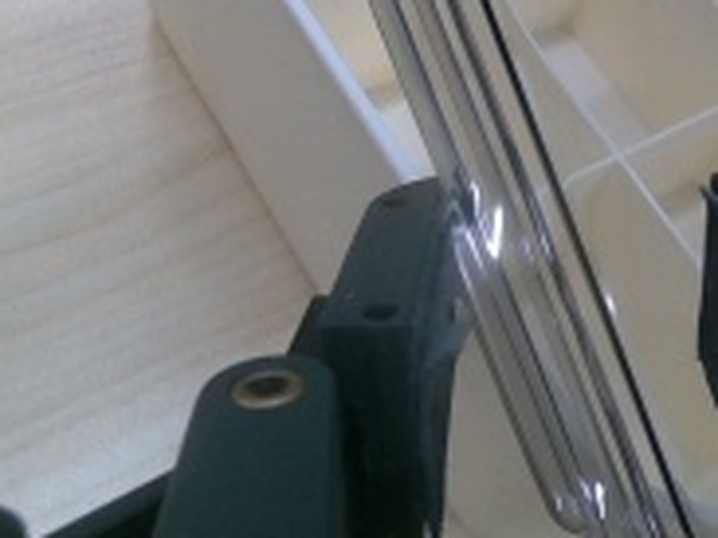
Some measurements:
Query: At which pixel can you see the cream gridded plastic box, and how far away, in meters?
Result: (237, 33), 0.174 m
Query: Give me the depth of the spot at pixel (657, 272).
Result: 0.175 m
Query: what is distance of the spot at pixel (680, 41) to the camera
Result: 0.213 m
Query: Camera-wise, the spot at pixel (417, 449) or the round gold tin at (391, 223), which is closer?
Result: no round gold tin visible
